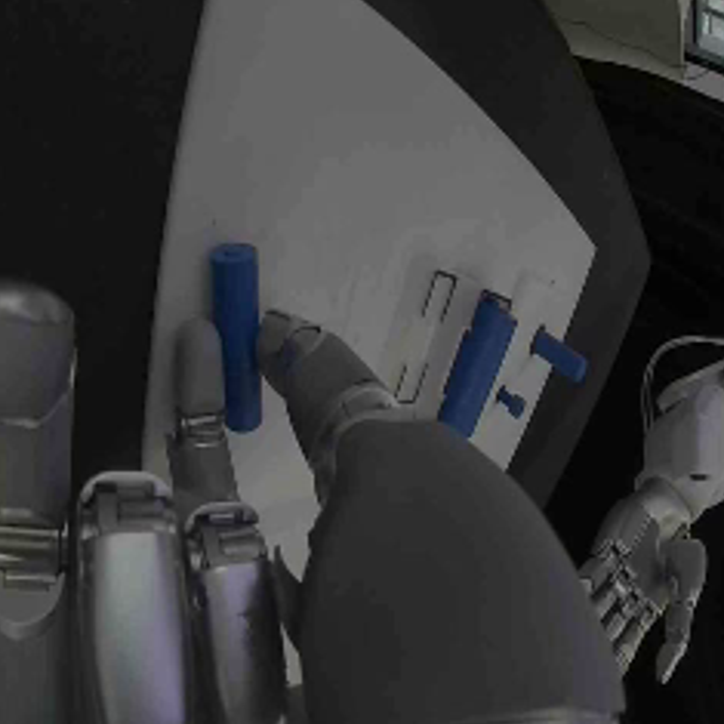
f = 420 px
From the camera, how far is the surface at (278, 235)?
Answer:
13.5 centimeters
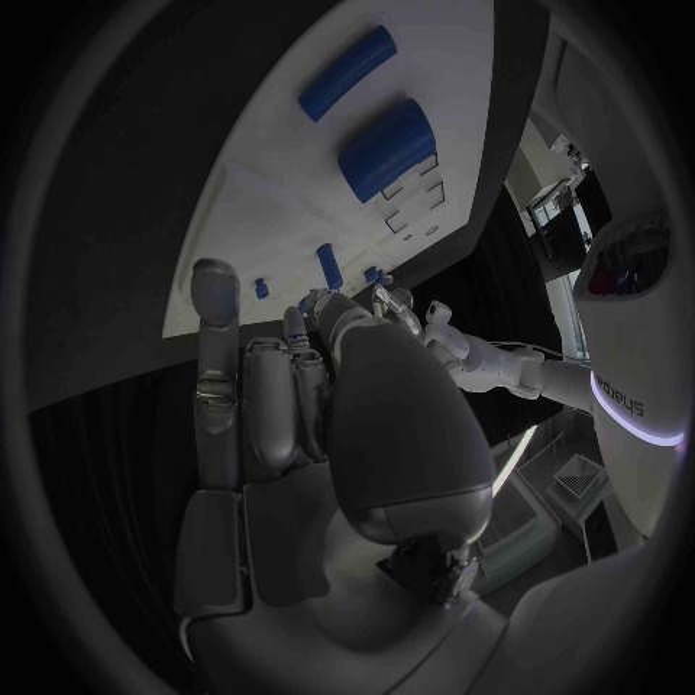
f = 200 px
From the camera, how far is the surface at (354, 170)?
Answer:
9.8 centimeters
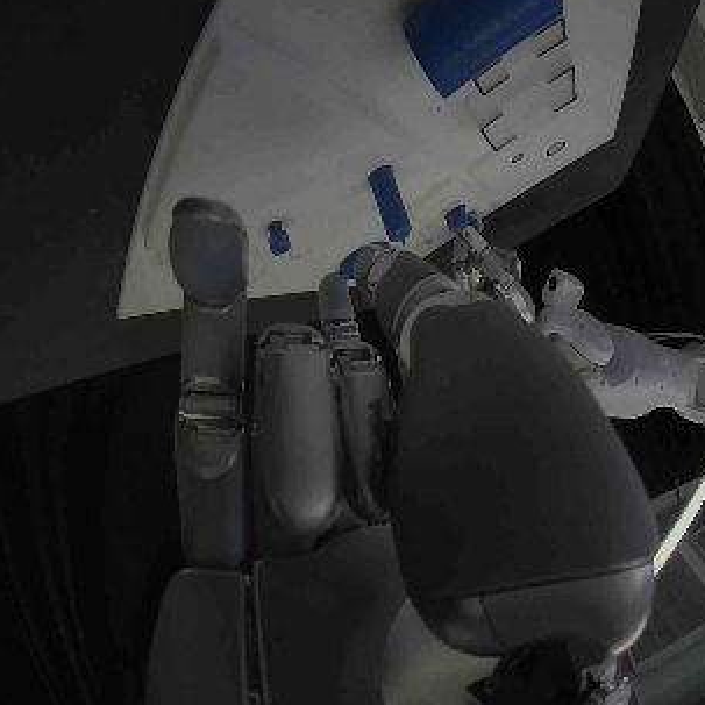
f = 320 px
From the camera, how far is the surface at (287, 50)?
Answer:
9.8 centimeters
